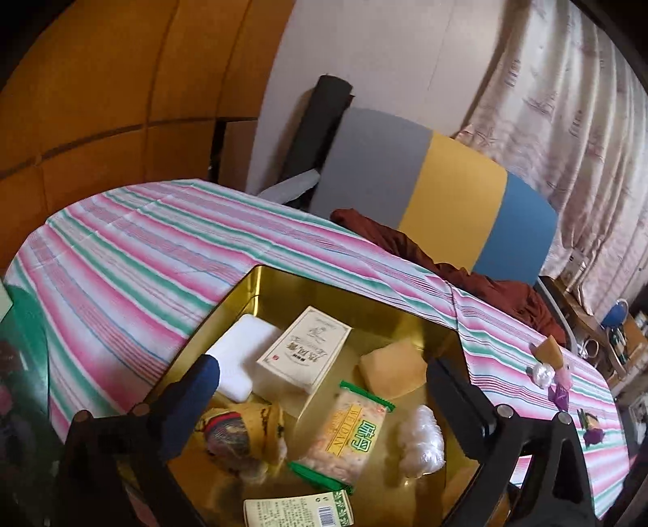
Prompt: Where along the depth axis is point x=340, y=447, counting from the camera?
Response: 6.7 inches.

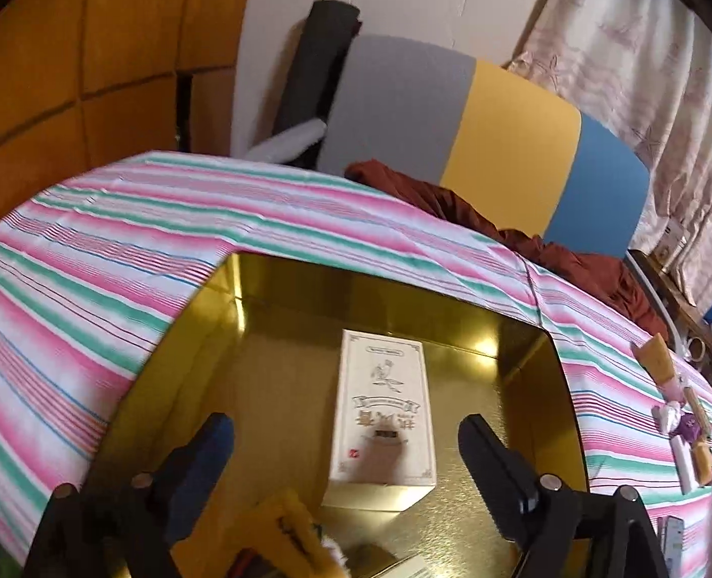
Prompt: Where along the depth axis is point x=149, y=417, counting from the camera?
Response: 5.6 inches.

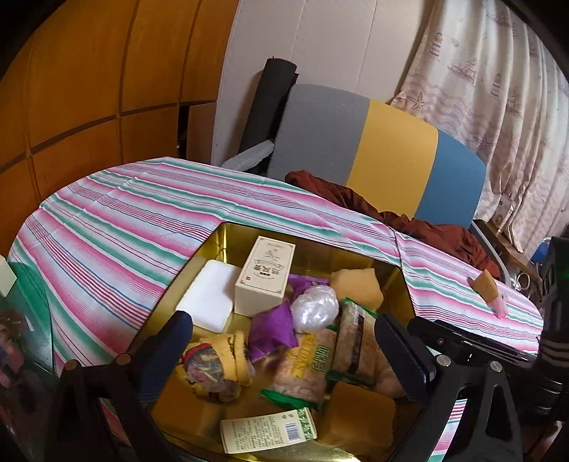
Prompt: Where along the depth axis is point x=406, y=224, counting from the camera?
Response: 19.8 inches.

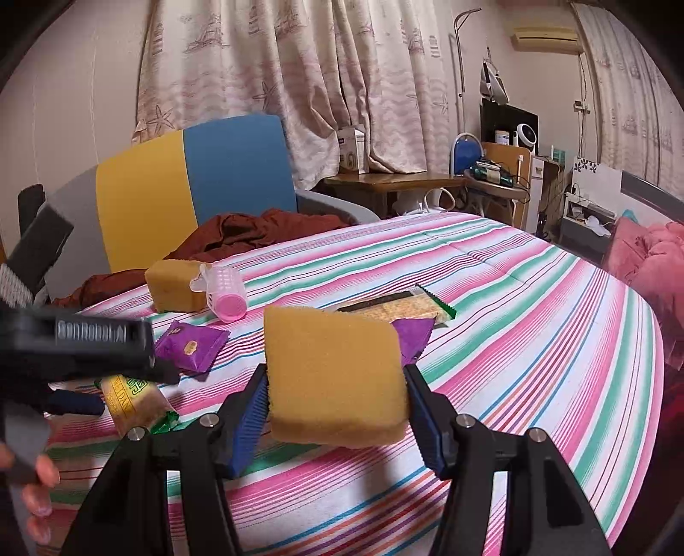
Prompt: Where along the depth axis is point x=119, y=354, counting from the camera?
Response: 3.4 inches.

